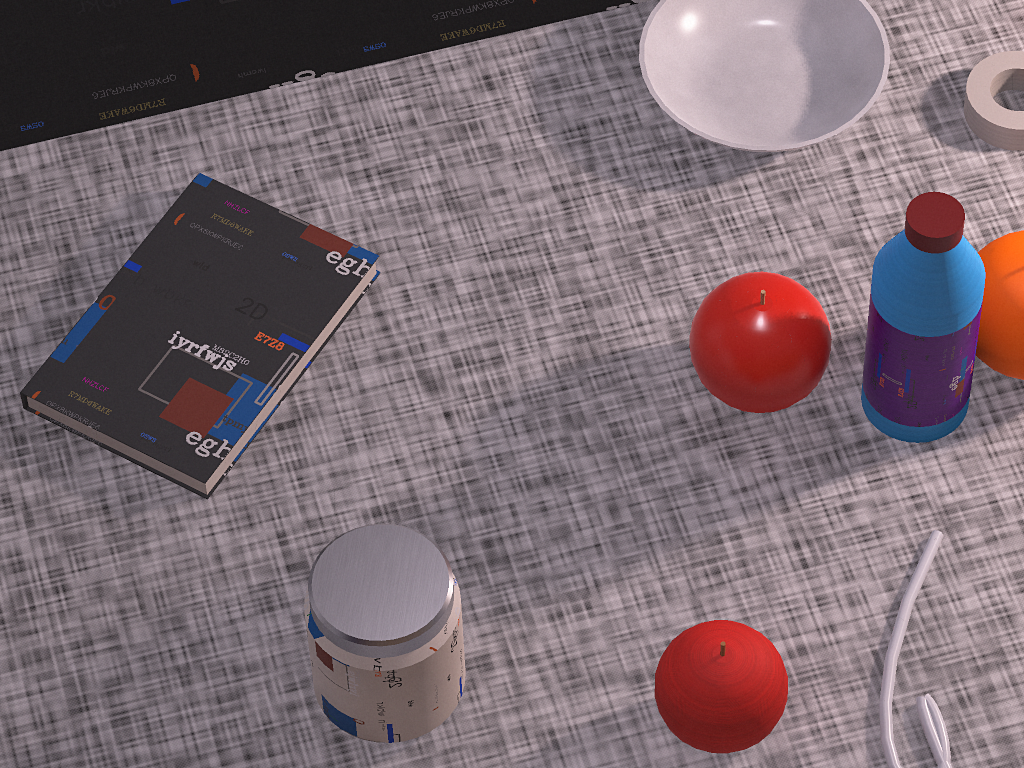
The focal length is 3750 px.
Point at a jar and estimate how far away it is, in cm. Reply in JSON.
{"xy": [385, 633], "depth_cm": 184.8}
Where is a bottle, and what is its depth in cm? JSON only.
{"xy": [923, 324], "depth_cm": 193.9}
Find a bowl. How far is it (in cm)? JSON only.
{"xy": [764, 68], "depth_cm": 217.7}
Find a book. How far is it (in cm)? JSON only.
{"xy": [201, 334], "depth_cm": 205.9}
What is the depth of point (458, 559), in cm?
198.8
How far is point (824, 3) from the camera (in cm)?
218.5
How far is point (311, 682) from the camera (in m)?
1.945
